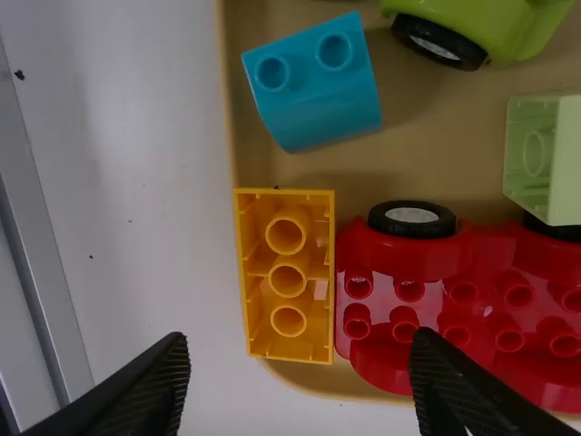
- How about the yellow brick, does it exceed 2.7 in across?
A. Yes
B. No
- B. No
